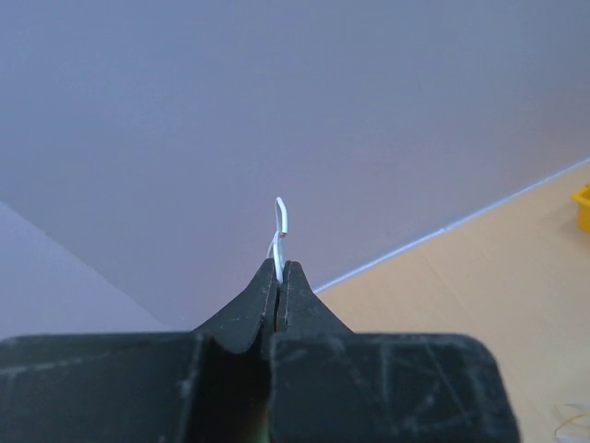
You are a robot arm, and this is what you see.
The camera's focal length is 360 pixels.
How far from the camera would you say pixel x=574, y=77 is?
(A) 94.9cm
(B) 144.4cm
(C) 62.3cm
(C)
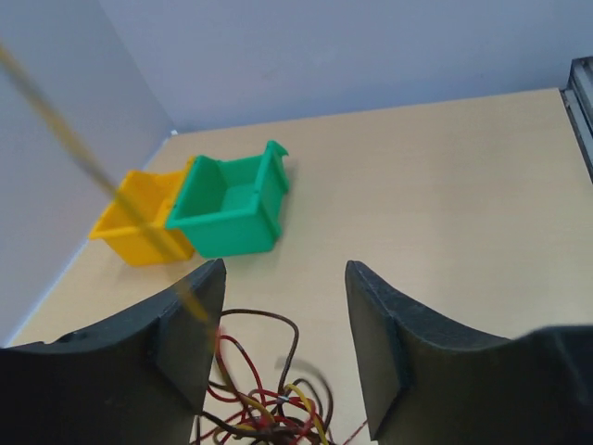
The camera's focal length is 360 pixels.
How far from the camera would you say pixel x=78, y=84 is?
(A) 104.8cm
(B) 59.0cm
(B)
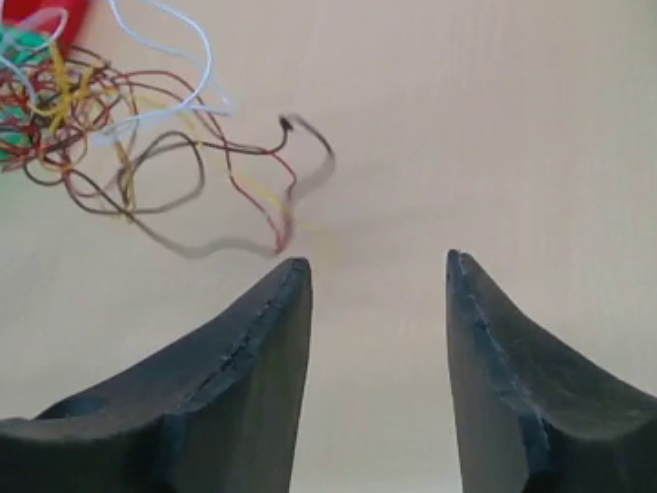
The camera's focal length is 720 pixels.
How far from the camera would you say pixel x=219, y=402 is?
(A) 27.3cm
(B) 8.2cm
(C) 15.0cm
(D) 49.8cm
(B)
